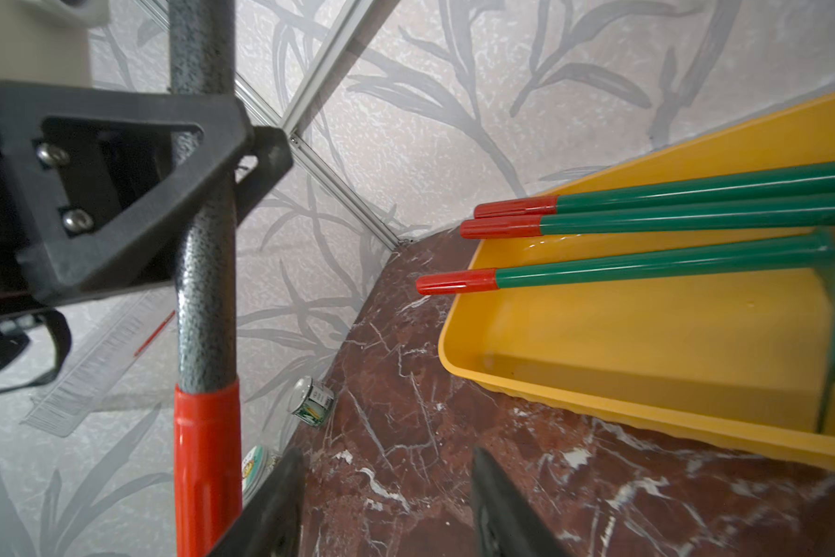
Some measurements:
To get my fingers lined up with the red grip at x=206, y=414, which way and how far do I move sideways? 7.1 centimetres to the left
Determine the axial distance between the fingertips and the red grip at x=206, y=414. 2.6 centimetres
